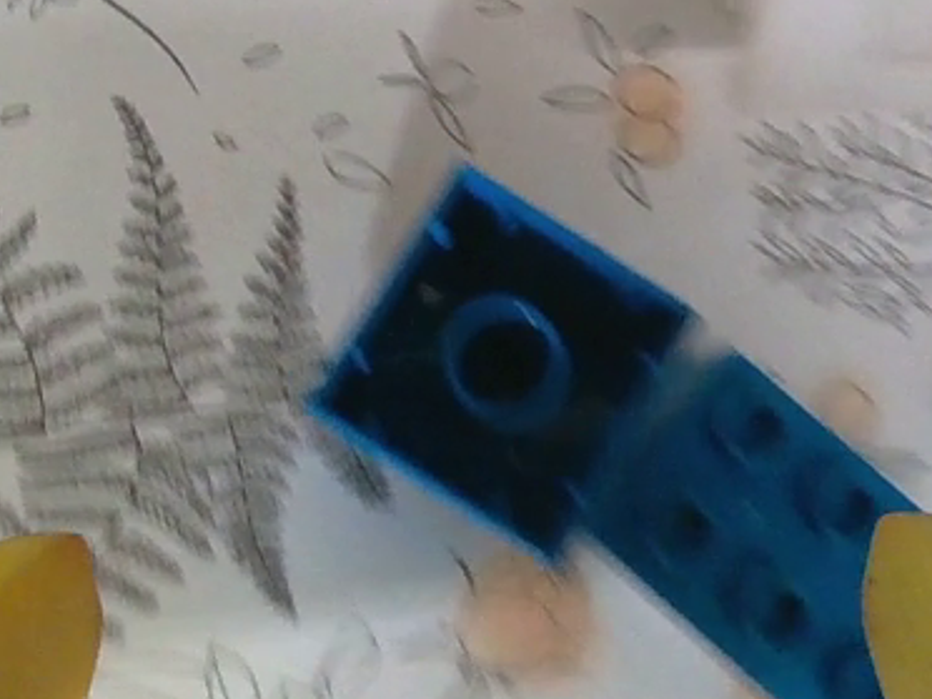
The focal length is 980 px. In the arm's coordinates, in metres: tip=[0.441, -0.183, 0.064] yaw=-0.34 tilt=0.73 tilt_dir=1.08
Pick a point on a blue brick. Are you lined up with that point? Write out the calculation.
Blue brick: pixel (504, 367)
Where the gripper would land if it went straight down: (433, 545)
Gap right in the picture ≈ 0.004 m
Gap up in the picture ≈ 0.022 m
Picture right, in the arm's axes = (cos(yaw), sin(yaw)) = (cos(-0.34), sin(-0.34)) = (0.943, -0.333)
Picture up, in the arm's axes = (-sin(yaw), cos(yaw)) = (0.333, 0.943)
Move = gap right × picture right + gap up × picture up = 0.004 × (0.943, -0.333) + 0.022 × (0.333, 0.943) = (0.011, 0.019) m
Goal = tip + move = (0.441, -0.183) + (0.011, 0.019) = (0.452, -0.164) m
Distance to move = √(0.011² + 0.019²) = 0.022 m
Lined up (within 0.02 m)? 0.022 ≥ 0.02, so no
